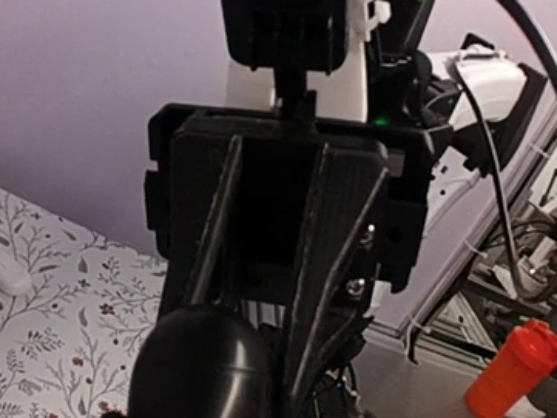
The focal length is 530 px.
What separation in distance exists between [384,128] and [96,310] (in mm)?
479

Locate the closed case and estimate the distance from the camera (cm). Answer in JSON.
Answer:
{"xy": [198, 406], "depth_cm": 8.3}

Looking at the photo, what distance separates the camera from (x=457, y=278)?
0.814 metres

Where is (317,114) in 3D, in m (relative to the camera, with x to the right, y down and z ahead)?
(0.013, -0.032, 0.180)

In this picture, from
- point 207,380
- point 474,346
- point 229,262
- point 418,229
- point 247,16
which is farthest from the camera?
point 474,346

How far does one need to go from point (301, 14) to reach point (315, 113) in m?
0.047

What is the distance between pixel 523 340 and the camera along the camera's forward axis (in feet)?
2.371

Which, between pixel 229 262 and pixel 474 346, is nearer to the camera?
pixel 229 262

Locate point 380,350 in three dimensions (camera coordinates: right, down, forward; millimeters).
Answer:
(161, 223, 798)

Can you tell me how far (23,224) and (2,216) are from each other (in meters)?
0.030

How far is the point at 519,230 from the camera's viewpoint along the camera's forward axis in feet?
2.539

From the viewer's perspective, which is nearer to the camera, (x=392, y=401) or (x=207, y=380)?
(x=207, y=380)

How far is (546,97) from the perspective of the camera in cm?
70.1

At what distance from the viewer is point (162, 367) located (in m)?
0.087

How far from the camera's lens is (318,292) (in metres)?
0.127

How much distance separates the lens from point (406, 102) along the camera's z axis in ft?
0.882

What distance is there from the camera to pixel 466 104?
388 millimetres
